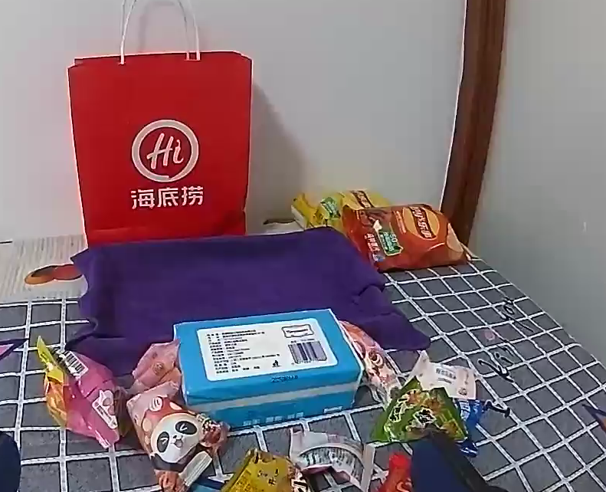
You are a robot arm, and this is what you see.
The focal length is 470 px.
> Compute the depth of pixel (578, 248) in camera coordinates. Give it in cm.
Its depth is about 69.9 cm.
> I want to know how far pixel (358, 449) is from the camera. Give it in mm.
The depth is 368 mm.
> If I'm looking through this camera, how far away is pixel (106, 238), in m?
0.601 m.
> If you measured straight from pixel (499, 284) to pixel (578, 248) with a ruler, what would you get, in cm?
My estimate is 17.3 cm.
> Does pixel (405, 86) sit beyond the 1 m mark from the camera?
No.
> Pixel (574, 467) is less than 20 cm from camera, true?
No.
